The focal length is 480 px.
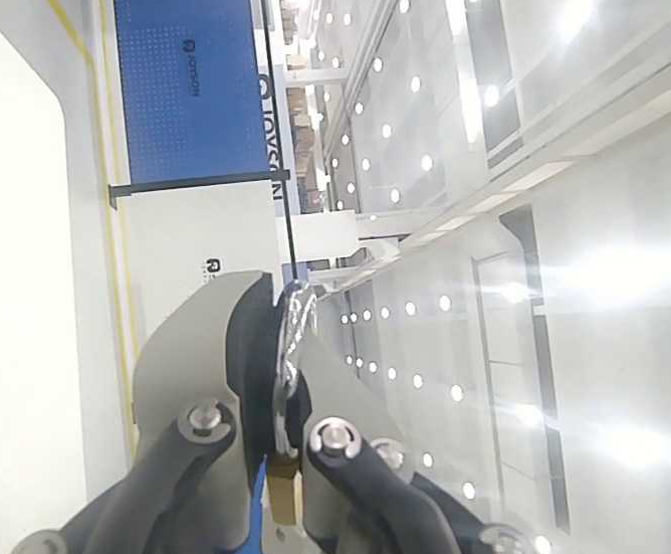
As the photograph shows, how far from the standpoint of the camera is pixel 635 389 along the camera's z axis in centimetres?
470.3

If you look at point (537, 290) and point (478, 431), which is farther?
point (478, 431)

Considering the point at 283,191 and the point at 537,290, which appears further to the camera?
the point at 537,290

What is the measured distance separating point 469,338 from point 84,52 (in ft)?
19.567

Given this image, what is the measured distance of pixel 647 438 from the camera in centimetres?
455.6

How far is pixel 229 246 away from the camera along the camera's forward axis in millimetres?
3174

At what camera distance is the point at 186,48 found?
3.233 meters

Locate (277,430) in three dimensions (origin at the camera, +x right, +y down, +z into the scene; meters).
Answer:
(-0.015, 0.040, 0.121)

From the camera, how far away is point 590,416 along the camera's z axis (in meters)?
5.192

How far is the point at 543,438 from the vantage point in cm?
580.7

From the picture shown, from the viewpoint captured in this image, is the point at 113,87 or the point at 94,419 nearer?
the point at 94,419

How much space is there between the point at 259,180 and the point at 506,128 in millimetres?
3785

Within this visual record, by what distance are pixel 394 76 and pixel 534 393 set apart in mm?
4625

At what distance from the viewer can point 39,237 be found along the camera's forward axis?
536mm

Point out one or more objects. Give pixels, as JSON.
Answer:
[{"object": "silver shackle", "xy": [294, 322]}]

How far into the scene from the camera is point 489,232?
677.8 centimetres

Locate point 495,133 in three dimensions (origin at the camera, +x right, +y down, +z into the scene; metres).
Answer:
(1.892, -1.695, 6.029)

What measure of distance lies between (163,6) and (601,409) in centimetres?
534.6
